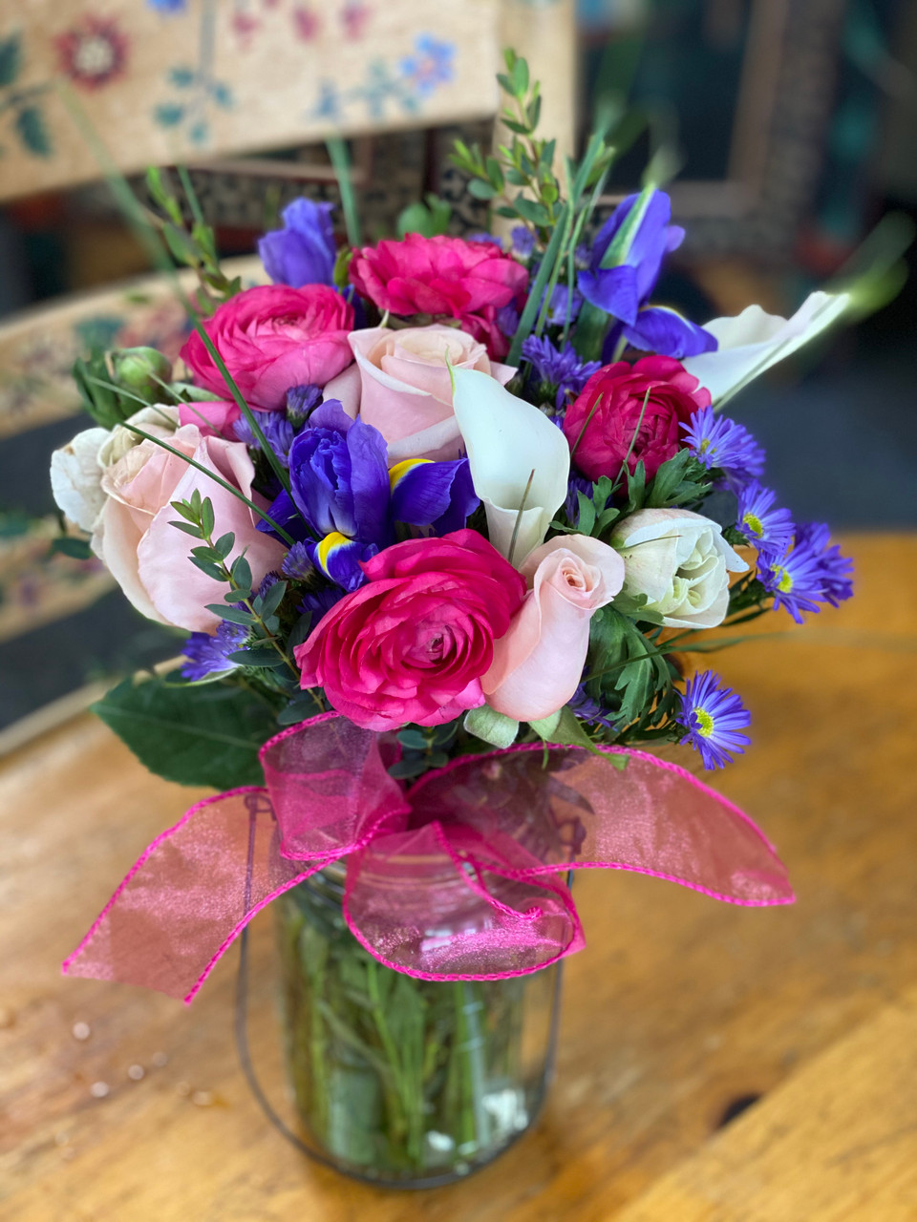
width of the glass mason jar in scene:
10.6 cm
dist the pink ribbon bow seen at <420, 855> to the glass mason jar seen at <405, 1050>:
8.5 cm
